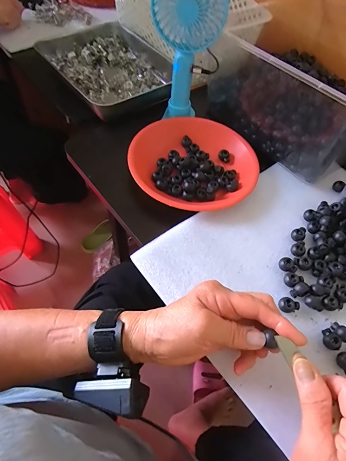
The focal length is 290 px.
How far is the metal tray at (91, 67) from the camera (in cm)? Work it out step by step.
Edge pixels: (34, 46), (170, 81)
Physical size: about 29.0 cm
Size in pixels = sqrt((170 - 34)^2 + (81 - 46)^2) = 140 px
Depth = focal length * physical size / size in pixels = 290 * 29.0 / 140 = 60.1 cm
